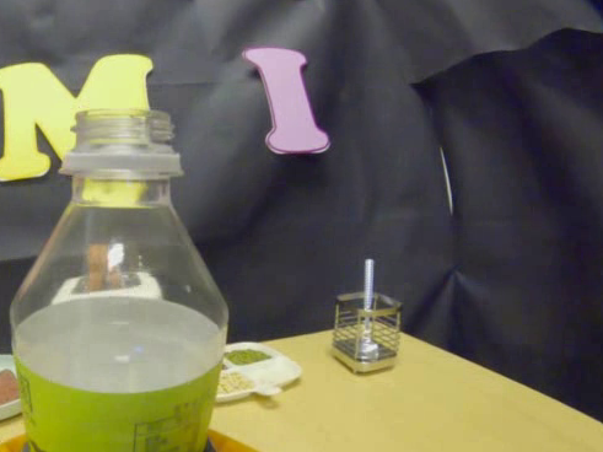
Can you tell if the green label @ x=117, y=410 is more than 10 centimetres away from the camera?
nope
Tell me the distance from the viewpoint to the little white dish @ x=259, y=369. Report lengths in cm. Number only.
48.2
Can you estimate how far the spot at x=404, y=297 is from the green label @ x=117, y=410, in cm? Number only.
93.3
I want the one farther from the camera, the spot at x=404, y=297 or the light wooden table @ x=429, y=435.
spot at x=404, y=297
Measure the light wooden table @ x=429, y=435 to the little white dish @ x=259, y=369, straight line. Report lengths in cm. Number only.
24.9
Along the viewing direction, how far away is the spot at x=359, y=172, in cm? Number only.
90.9
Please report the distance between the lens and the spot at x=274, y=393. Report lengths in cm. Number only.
41.9
